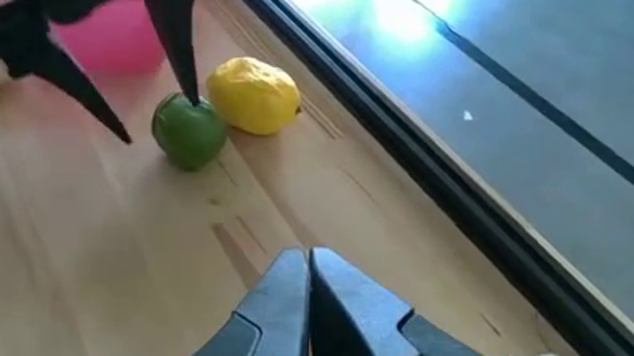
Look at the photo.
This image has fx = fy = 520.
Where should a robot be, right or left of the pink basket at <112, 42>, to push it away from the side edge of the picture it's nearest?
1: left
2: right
1

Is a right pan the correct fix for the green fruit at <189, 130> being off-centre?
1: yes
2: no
2

